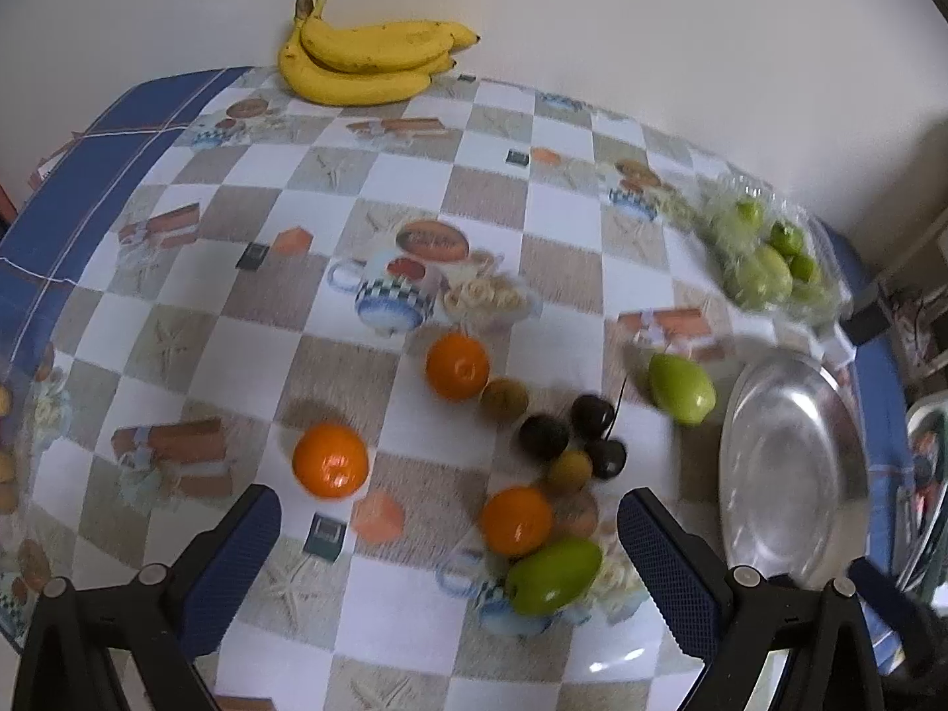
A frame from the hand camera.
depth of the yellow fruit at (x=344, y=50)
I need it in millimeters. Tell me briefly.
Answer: The estimated depth of the yellow fruit at (x=344, y=50) from the camera is 310 mm.
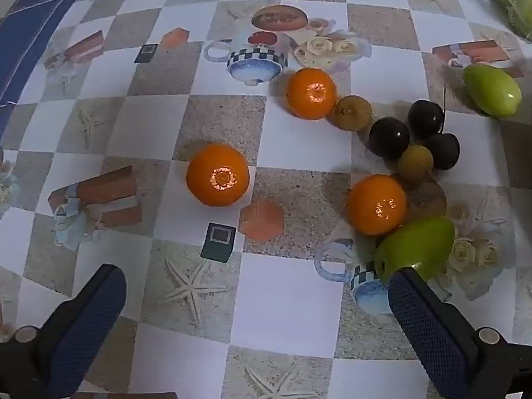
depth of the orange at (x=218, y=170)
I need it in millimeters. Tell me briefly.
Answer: The estimated depth of the orange at (x=218, y=170) from the camera is 196 mm.
